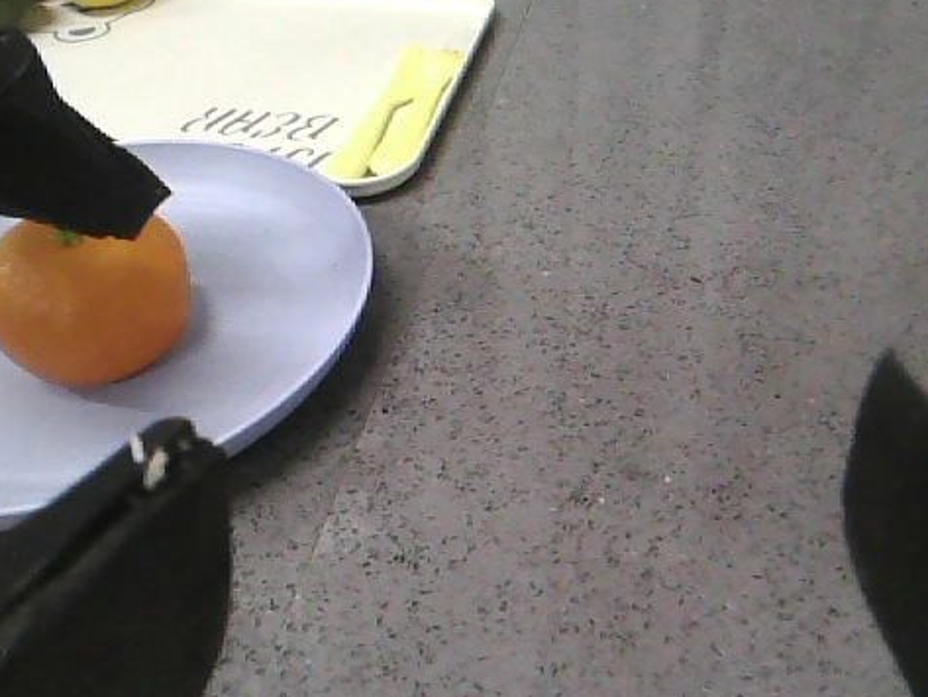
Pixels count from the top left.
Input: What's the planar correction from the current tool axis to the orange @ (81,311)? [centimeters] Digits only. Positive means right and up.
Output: -15.7, -8.2
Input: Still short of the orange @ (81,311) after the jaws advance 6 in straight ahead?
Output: yes
